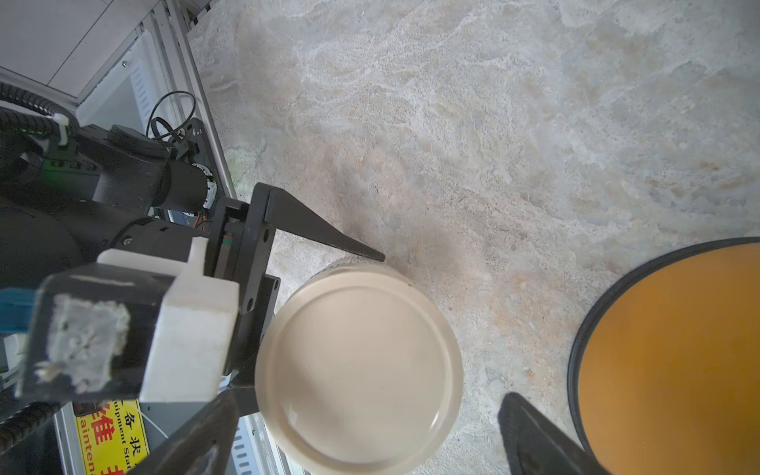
Measured only along the gripper's pointing direction, how far away from the fingertips is the flat cream lid at (357, 367)? Tell me briefly. -> Approximately 1.5 centimeters.
What lateral correction lines the TCP up with the flat cream lid at (357, 367)? Tell me briefly. -> My estimate is 0.6 centimeters left.
